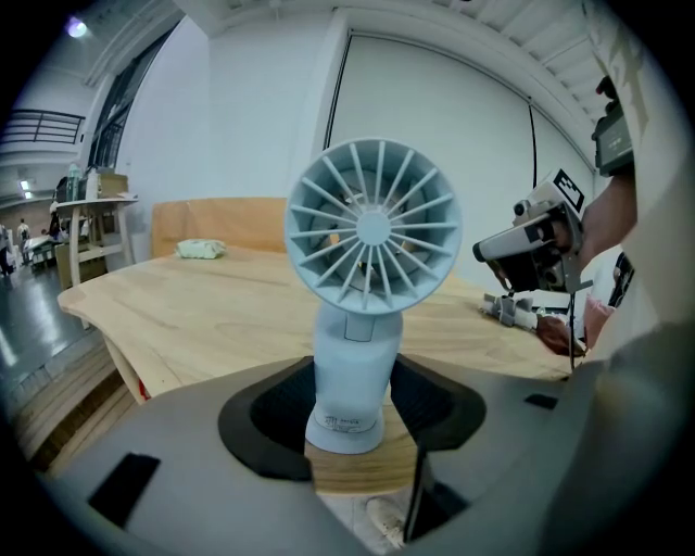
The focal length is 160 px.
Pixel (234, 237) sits 76.6 cm from the camera.
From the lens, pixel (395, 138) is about 85.7 cm away.
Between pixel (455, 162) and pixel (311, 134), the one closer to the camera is pixel (311, 134).
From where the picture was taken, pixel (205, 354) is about 14.4 cm away.
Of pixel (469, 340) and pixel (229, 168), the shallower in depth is pixel (469, 340).
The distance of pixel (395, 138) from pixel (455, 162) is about 44.3 cm.
